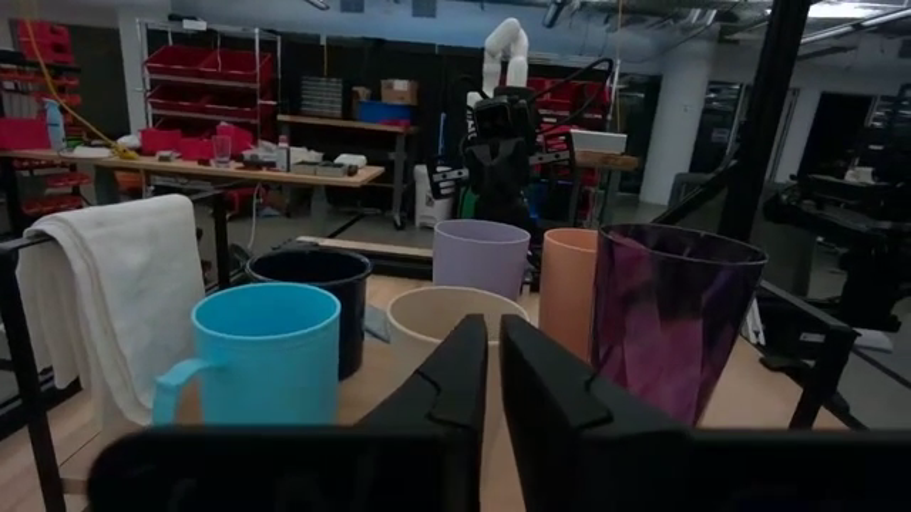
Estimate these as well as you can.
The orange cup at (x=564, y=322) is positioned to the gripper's right.
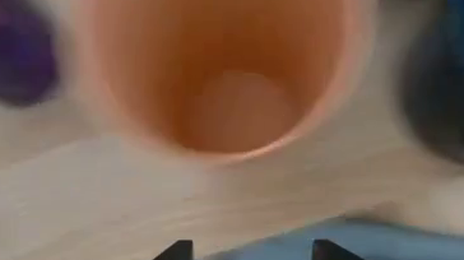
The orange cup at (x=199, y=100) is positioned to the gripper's left.
